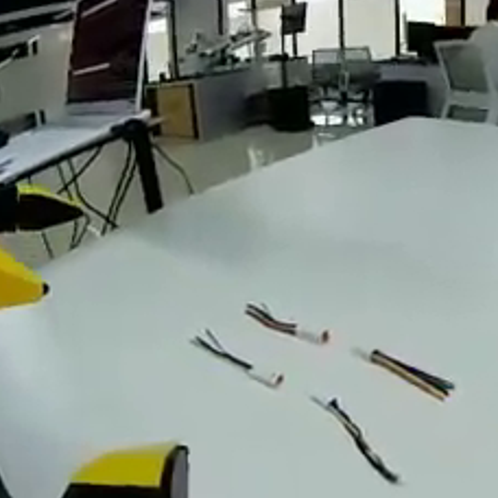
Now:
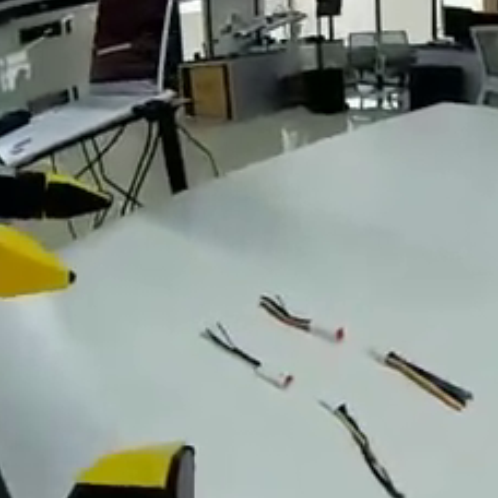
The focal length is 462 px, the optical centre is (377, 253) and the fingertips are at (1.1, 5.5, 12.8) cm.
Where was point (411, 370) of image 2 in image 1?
[396, 365]
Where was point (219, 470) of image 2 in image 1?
[213, 470]
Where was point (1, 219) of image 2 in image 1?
out of view
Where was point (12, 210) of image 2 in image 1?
out of view
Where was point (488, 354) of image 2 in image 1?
[467, 350]
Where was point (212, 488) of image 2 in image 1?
[206, 489]
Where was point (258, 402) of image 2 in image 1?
[251, 401]
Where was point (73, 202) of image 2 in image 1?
[45, 213]
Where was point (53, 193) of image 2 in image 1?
[25, 205]
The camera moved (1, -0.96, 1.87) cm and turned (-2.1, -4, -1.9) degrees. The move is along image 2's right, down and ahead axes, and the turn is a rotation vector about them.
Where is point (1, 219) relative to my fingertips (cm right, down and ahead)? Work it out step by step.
Same point in image 1: out of view, so can't triangulate
Estimated depth ≈ 20.6 cm
Right of the camera ≈ -22.4 cm
Down from the camera ≈ -2.0 cm
Offset = (right, down, depth) − fingertips = (-22.4, -2.0, 20.6) − (1.1, 5.5, 12.8) = (-23.5, -7.5, 7.8) cm
Between the fingers? no
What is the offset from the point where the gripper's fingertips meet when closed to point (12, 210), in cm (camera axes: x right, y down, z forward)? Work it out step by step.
Same point in image 1: out of view, so can't triangulate
Estimated depth ≈ 21.1 cm
Right of the camera ≈ -21.9 cm
Down from the camera ≈ -2.5 cm
Offset = (right, down, depth) − fingertips = (-21.9, -2.5, 21.1) − (1.1, 5.5, 12.8) = (-23.0, -8.0, 8.3) cm
Between the fingers? no
